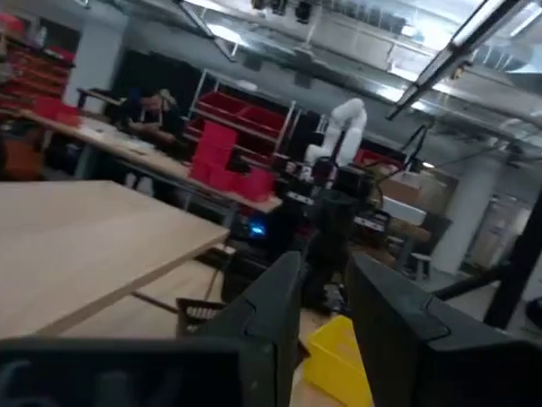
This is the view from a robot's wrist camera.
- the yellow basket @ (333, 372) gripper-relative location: 40 millimeters to the right; 318 millimeters down; 284 millimeters forward
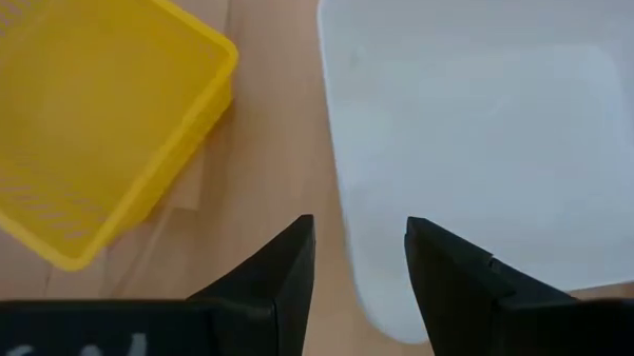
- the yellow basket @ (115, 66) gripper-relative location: 138 millimeters to the left; 42 millimeters up; 111 millimeters forward
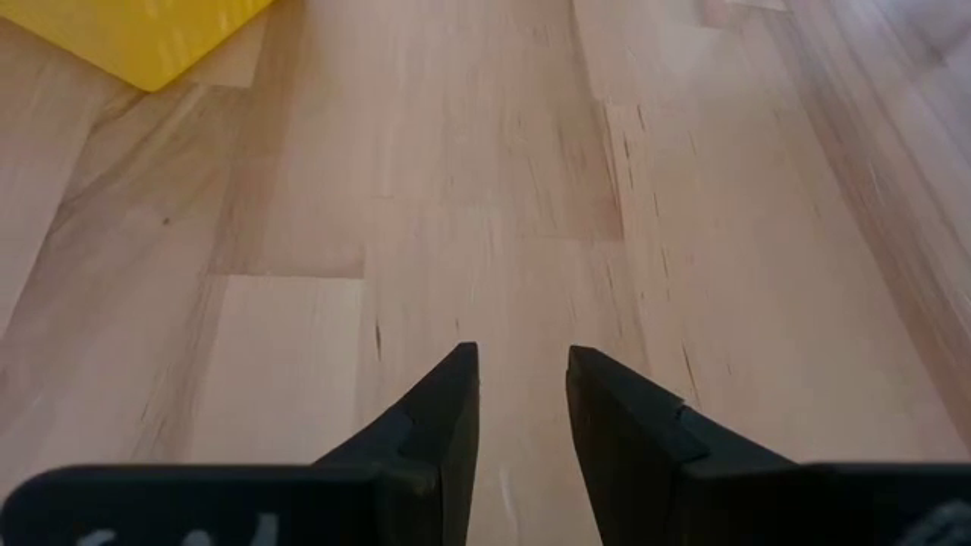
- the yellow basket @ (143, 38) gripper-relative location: 118 millimeters to the left; 72 millimeters up; 75 millimeters forward
